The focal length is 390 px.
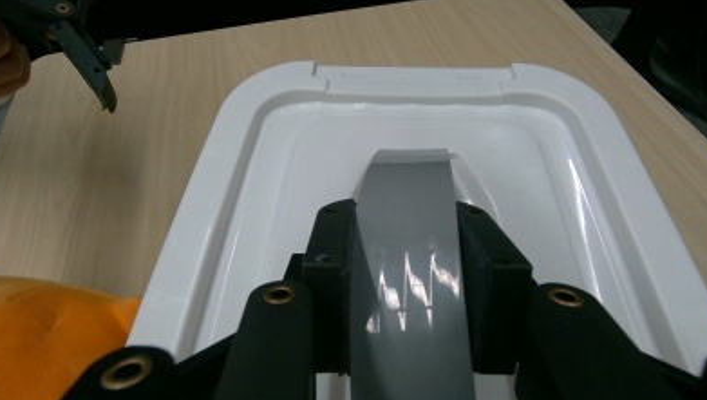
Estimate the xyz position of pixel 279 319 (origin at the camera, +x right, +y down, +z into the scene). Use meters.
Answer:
(-0.012, 0.019, 0.062)

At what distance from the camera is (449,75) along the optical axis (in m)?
0.182

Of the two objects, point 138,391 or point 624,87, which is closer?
point 138,391

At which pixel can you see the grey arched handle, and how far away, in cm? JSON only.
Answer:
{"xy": [407, 257], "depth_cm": 8.3}

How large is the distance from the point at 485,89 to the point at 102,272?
0.273m

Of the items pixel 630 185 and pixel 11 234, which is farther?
pixel 11 234

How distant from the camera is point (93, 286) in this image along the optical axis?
0.268 metres

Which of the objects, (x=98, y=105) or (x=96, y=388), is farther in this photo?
(x=98, y=105)

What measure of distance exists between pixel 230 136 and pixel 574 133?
5.70 inches

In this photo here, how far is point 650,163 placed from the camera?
0.317 m

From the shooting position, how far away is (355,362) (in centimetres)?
7.2

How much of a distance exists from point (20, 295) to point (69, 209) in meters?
0.153

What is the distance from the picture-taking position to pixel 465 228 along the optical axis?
8.5 cm

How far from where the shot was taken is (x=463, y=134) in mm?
172

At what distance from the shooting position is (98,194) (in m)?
0.313

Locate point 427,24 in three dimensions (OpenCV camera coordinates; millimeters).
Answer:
(83, -197, 440)

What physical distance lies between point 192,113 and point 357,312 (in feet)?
1.120

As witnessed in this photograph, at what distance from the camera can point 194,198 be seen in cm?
13.0
